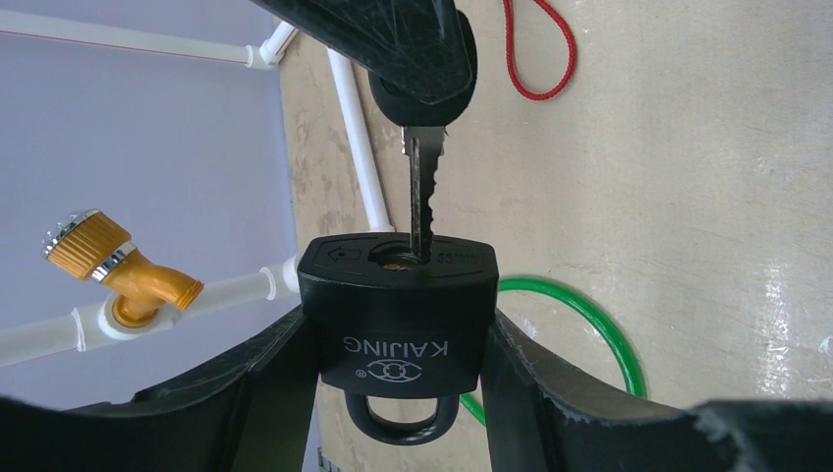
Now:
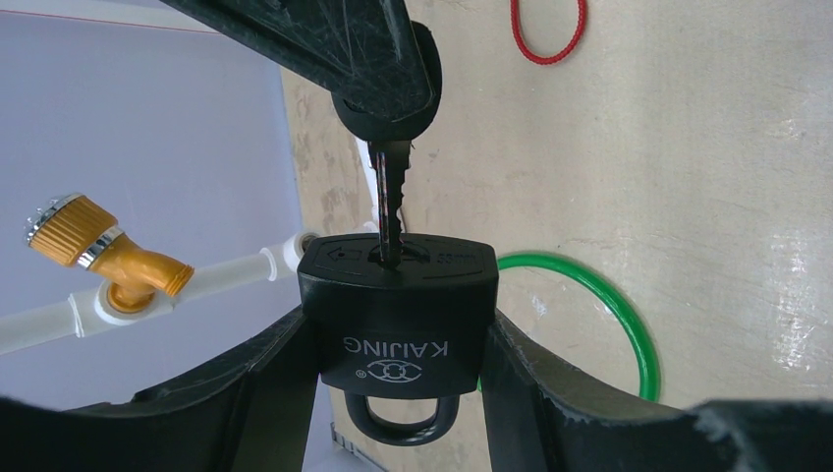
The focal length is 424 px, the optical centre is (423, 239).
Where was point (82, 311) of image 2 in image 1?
[85, 325]
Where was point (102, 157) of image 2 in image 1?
[103, 176]
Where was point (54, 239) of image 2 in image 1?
[72, 252]
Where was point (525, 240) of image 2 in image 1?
[517, 264]
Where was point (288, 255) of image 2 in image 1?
[287, 274]
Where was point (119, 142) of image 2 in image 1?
[121, 161]
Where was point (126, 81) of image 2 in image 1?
[131, 102]
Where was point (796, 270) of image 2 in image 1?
[769, 296]
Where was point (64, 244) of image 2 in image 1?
[81, 257]
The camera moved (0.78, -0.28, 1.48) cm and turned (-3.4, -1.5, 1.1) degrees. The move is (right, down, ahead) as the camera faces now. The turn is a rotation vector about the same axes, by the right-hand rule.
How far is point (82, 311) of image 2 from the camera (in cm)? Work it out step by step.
Same point in image 1: (85, 325)
Lens distortion: small
Without the rotation = (85, 325) rotated by (3.4, 1.5, -1.1) degrees = (108, 304)
Disparity in x = 108 - 82 = 26 px
Pixels from centre = 108 - 423 = -315 px
Depth = (focal length * move right - pixels from centre * move ahead) / disparity = (424 * 0.78 - (-315) * 1.48) / 26 = (330.72 - (-466.2)) / 26 = 796.92 / 26 = 30.7 cm
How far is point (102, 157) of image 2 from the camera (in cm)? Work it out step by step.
Same point in image 1: (103, 176)
Lens distortion: small
Without the rotation = (103, 176) rotated by (3.4, 1.5, -1.1) degrees = (116, 158)
Disparity in x = 116 - 102 = 14 px
Pixels from centre = 116 - 423 = -307 px
Depth = (focal length * move right - pixels from centre * move ahead) / disparity = (424 * 0.78 - (-307) * 1.48) / 14 = (330.72 - (-454.36)) / 14 = 785.08 / 14 = 56.1 cm
